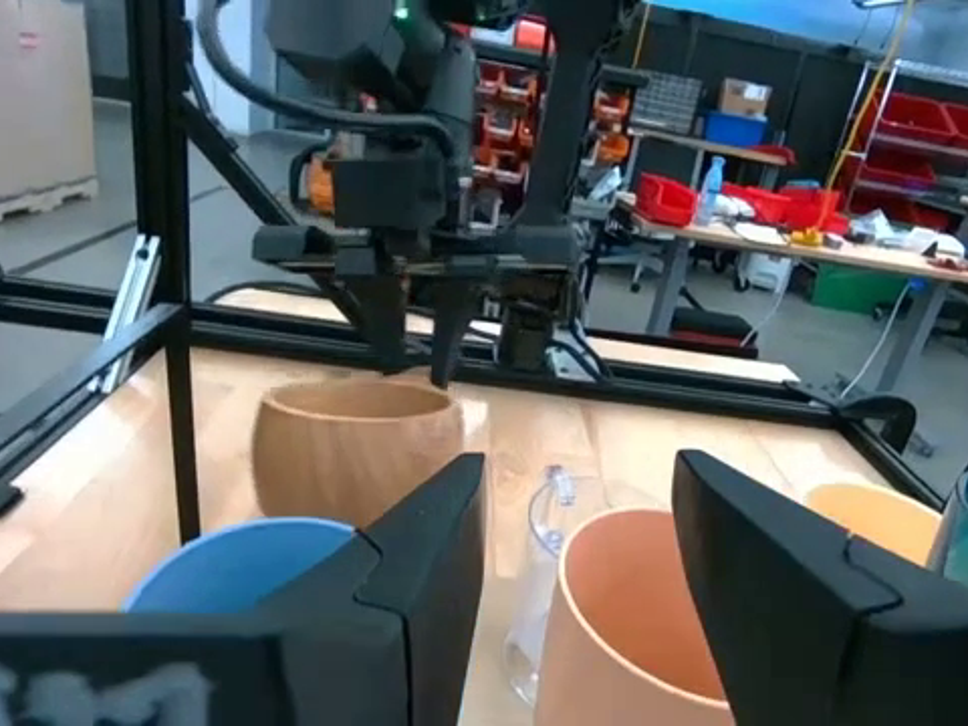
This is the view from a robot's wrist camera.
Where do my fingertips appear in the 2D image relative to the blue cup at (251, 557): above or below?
Above
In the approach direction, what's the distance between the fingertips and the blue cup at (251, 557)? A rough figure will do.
~8 centimeters
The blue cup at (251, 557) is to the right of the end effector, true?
Nope
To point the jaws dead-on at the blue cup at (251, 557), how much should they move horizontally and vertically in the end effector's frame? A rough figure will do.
10 centimeters left, then 8 centimeters down
